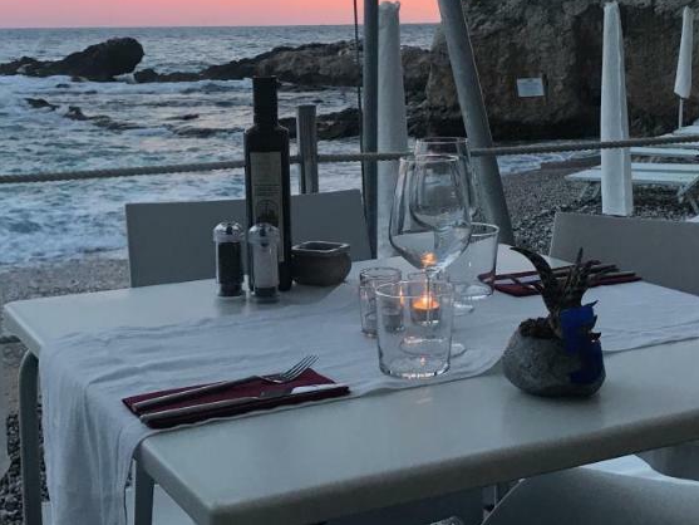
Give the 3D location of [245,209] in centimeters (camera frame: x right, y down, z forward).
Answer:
(-16, -8, 162)

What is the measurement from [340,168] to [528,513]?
76.8ft

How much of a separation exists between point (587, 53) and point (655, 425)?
25698mm

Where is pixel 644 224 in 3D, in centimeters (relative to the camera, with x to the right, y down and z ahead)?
(50, -6, 184)

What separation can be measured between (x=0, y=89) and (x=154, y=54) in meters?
3.81

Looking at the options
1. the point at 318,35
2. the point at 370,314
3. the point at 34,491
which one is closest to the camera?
the point at 370,314

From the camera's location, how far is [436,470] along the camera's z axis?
0.92 m

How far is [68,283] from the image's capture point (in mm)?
17290

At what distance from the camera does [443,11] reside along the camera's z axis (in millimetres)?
3833

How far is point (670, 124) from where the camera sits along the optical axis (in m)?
27.1

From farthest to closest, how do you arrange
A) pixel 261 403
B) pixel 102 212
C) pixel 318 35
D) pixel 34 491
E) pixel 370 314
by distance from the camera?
pixel 318 35
pixel 102 212
pixel 34 491
pixel 370 314
pixel 261 403

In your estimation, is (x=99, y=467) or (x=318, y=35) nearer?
(x=99, y=467)

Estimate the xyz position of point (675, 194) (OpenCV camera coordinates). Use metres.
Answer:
(6.08, -1.28, 20.25)

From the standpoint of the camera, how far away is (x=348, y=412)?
107cm

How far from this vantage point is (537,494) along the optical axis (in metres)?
1.57

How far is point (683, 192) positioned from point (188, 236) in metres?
11.0

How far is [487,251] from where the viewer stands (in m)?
1.49

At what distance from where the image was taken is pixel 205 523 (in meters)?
0.85

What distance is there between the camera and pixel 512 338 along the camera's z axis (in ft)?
3.76

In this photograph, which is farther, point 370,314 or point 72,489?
point 370,314

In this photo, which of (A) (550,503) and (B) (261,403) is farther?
(A) (550,503)

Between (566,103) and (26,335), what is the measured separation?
25685 millimetres

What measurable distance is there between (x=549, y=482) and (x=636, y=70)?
26127 mm
